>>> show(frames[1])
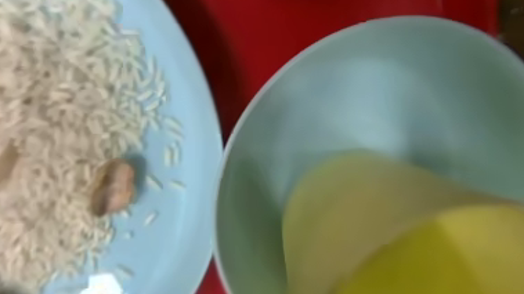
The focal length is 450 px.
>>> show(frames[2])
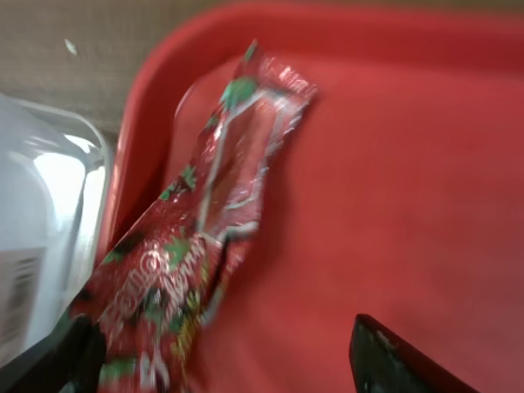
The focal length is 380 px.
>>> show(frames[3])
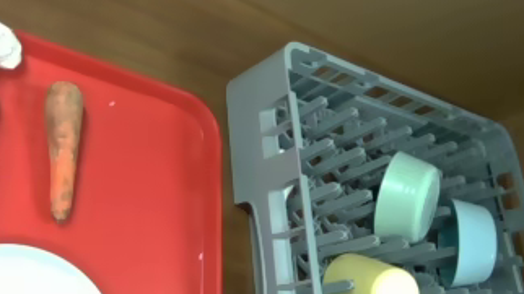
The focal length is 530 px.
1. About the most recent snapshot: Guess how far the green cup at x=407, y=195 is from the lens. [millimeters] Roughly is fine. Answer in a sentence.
From where the picture was taken, the green cup at x=407, y=195 is about 629mm away.
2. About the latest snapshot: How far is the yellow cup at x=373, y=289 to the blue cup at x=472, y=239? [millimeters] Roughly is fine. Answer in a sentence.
The distance from the yellow cup at x=373, y=289 to the blue cup at x=472, y=239 is 202mm.
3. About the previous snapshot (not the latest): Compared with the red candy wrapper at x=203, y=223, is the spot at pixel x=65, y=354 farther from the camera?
no
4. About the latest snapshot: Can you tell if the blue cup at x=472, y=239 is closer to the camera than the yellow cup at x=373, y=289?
no
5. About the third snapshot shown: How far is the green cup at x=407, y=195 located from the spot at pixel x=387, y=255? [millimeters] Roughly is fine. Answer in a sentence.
The straight-line distance between the green cup at x=407, y=195 and the spot at pixel x=387, y=255 is 78mm.
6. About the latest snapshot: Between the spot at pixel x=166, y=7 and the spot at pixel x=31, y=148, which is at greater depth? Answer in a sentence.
Measured from the camera, the farther of the spot at pixel x=166, y=7 and the spot at pixel x=31, y=148 is the spot at pixel x=166, y=7.
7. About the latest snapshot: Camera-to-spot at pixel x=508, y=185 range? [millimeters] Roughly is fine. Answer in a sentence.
From where the picture was taken, the spot at pixel x=508, y=185 is about 877mm away.
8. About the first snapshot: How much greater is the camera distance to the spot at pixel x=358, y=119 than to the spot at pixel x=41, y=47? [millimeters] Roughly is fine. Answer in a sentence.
Along the optical axis, the spot at pixel x=358, y=119 is offset behind the spot at pixel x=41, y=47 by 26mm.
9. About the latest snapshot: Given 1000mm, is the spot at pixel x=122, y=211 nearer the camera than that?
yes
